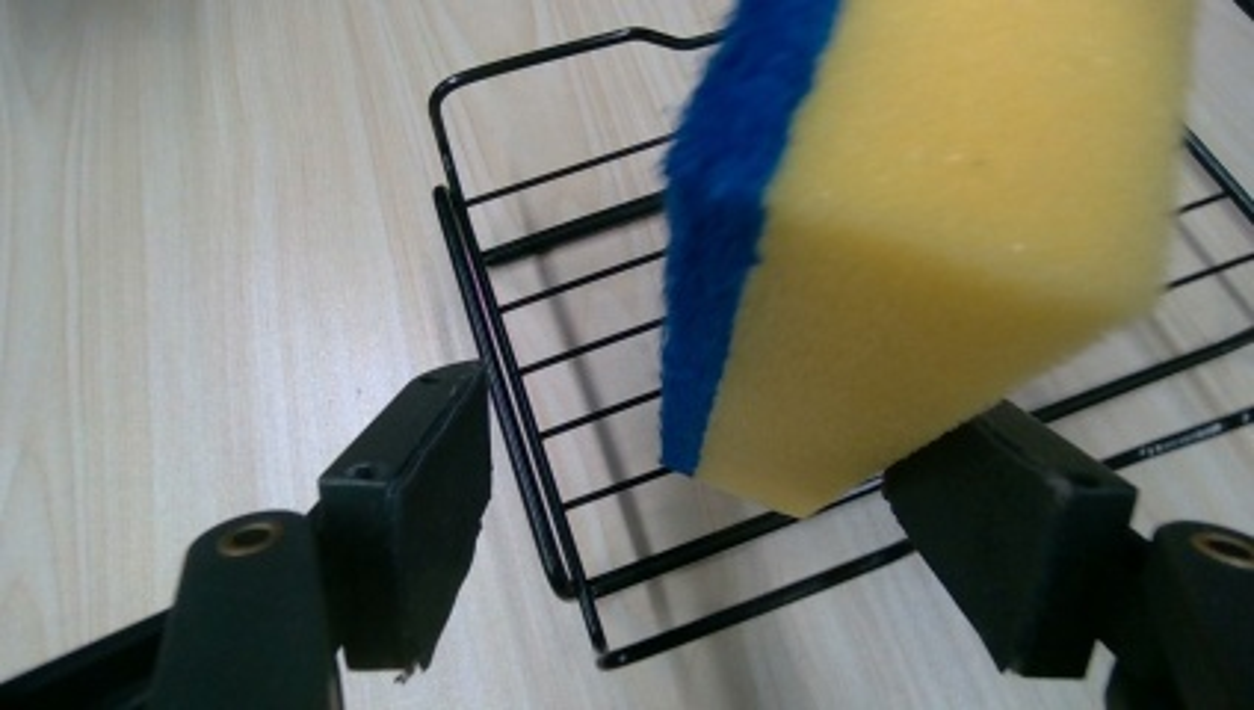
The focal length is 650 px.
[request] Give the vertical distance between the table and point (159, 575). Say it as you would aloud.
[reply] zero millimetres
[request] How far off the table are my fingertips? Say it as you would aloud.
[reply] seventy-six millimetres
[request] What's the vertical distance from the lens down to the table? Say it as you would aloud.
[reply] one hundred eighty-three millimetres
